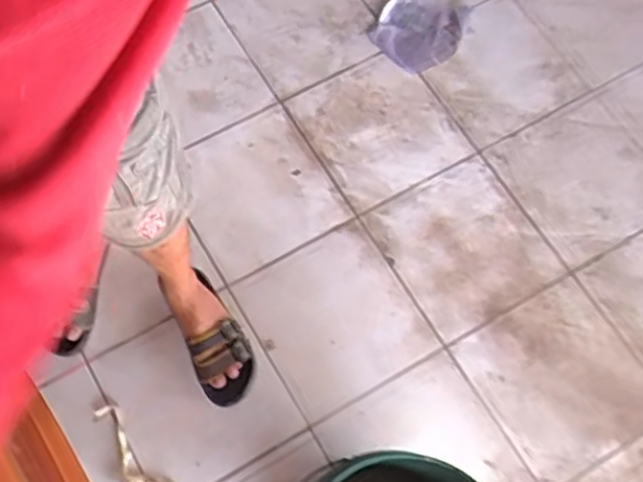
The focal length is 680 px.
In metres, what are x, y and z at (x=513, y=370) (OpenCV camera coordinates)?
(0.342, 0.237, 1.319)

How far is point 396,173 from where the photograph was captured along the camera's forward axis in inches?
54.70

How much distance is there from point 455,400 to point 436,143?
509 millimetres

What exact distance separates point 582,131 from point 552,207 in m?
0.181

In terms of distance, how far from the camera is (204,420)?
1200 millimetres

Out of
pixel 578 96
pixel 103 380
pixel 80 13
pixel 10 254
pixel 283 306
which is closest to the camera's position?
pixel 80 13

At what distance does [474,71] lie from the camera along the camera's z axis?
1481 mm

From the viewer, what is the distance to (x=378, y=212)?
138.5 centimetres

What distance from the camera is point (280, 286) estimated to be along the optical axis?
1.311 m

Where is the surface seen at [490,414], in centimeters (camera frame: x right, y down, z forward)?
(29.4, 31.1, 128.4)

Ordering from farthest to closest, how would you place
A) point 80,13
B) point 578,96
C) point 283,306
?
point 578,96 → point 283,306 → point 80,13

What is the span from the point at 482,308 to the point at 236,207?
0.515 metres

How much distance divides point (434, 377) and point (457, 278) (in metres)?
0.213

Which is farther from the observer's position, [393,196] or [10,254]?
[393,196]

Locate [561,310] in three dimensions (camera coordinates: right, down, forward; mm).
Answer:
(438, 131, 1363)

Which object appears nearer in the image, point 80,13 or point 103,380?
point 80,13

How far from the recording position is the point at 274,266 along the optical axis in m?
1.320

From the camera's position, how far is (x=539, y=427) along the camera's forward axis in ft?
4.237

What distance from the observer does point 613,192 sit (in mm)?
1461

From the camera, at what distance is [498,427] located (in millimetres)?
1278

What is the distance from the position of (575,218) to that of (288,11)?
751mm

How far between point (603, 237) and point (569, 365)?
27.8 cm
